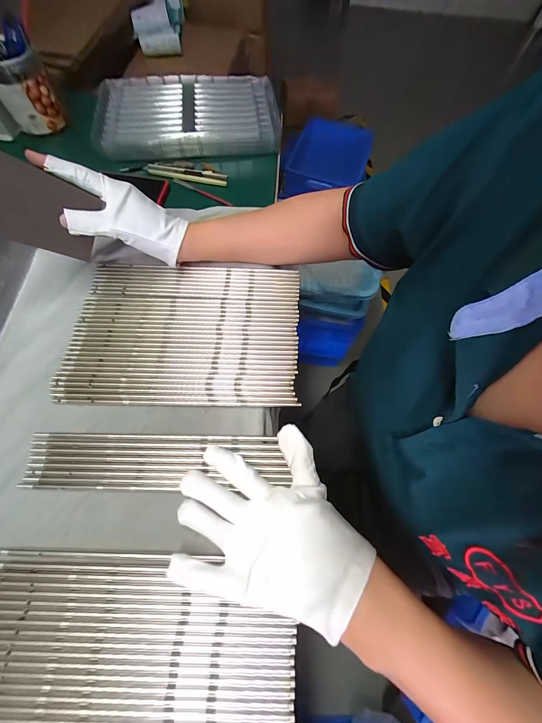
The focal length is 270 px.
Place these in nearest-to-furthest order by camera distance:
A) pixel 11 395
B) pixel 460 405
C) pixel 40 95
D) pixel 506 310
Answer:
1. pixel 506 310
2. pixel 460 405
3. pixel 11 395
4. pixel 40 95

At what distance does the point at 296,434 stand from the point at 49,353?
27.9 centimetres

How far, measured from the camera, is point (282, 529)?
21.4 centimetres

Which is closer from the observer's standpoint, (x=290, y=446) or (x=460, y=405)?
(x=460, y=405)

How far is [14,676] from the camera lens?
20.2cm

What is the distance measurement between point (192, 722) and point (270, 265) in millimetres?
418

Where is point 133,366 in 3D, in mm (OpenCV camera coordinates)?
(-150, 6, 299)

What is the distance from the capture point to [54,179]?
0.863 feet

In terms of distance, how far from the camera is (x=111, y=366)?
29.8 centimetres

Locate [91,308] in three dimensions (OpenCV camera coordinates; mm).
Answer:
(-212, -62, 325)

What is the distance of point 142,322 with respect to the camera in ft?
1.047

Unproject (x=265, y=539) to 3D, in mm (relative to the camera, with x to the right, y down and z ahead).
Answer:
(-5, 140, 216)

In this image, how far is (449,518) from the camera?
19.1 cm

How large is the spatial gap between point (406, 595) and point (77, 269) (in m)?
0.459

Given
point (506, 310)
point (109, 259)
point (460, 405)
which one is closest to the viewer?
point (506, 310)

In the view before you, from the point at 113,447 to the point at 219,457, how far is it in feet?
0.345

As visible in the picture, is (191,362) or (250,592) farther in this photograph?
(191,362)

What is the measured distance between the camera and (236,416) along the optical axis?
28.5 cm

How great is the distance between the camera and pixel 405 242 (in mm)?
245

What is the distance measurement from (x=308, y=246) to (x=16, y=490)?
390mm

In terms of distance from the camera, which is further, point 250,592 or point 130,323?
point 130,323

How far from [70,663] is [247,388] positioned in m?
0.248

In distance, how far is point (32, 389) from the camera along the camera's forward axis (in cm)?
28.5
